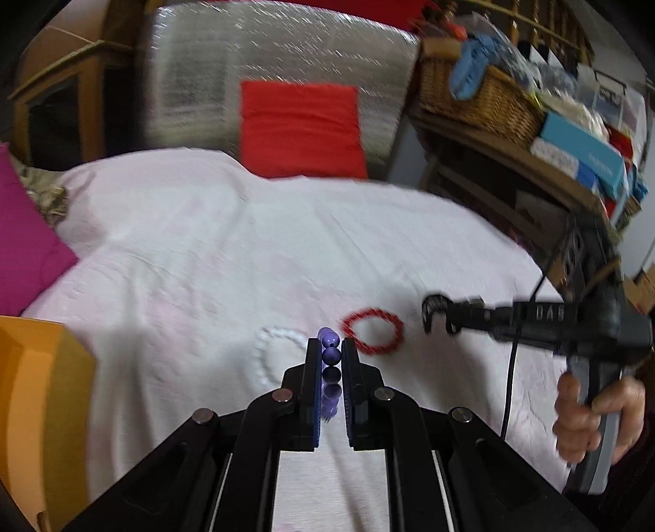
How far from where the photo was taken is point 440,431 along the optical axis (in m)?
0.060

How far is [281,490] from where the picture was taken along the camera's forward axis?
0.130 meters

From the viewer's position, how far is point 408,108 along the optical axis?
0.871 meters

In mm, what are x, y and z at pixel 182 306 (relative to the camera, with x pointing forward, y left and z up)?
(239, 155, -41)

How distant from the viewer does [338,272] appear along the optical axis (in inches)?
12.76

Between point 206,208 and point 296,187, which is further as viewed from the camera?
point 296,187

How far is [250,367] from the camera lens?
0.209 metres

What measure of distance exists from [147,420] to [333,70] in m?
1.015

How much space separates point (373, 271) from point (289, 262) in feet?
0.361

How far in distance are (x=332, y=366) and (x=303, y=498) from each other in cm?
12.2

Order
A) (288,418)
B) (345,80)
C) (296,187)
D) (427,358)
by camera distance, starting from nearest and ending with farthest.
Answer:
1. (288,418)
2. (427,358)
3. (296,187)
4. (345,80)

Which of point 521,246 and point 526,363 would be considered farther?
point 521,246

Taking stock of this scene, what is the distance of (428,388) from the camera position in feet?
0.692

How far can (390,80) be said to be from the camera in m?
0.765

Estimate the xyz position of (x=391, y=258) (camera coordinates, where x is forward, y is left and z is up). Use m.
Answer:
(0.368, -0.094, 0.012)

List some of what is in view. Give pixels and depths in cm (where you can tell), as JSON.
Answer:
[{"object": "purple bead bracelet", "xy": [331, 355]}, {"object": "pale bedspread", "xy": [195, 252], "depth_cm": 31.6}, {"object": "red bead bracelet", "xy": [373, 330]}, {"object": "white bead bracelet", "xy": [272, 356]}, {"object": "orange box", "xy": [33, 402]}]

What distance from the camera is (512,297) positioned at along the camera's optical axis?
361mm

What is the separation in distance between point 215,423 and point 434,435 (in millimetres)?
66
